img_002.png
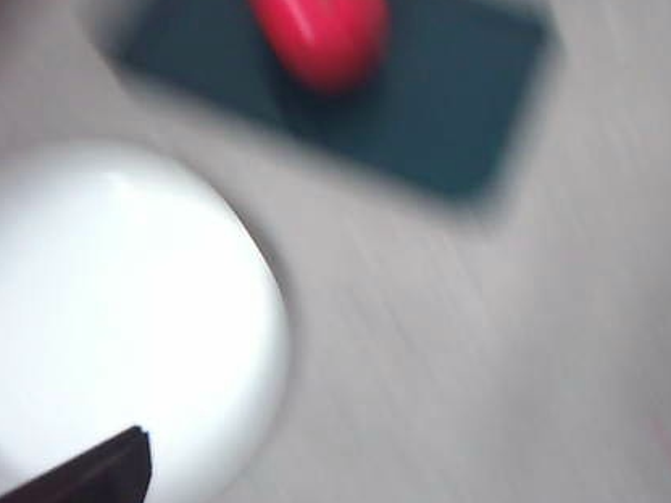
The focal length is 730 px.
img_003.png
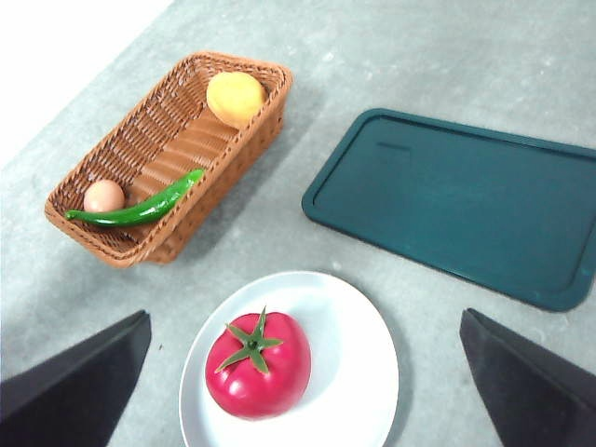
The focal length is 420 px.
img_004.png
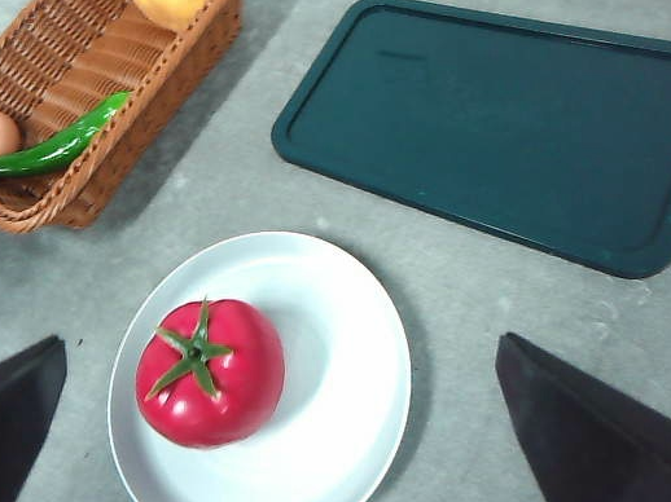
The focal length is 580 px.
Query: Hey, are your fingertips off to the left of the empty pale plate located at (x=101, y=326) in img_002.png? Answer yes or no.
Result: no
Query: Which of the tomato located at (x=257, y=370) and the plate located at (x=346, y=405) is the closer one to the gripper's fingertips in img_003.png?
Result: the tomato
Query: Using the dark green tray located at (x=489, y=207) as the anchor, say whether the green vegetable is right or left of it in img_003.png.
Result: left
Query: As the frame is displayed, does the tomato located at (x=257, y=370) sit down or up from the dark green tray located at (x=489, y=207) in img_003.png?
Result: down
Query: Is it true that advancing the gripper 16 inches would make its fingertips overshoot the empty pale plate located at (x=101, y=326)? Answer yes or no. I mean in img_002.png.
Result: yes
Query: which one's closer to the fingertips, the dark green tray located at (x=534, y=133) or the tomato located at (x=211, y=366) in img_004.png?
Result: the tomato
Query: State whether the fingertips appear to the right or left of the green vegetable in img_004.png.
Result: right
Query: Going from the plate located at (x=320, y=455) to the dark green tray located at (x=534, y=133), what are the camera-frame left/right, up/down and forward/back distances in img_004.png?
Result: 5.4 inches right, 7.1 inches up, 1.9 inches forward
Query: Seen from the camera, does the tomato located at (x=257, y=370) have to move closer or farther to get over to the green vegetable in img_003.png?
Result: farther
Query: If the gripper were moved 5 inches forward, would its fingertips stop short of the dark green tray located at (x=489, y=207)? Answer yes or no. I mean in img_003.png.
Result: yes
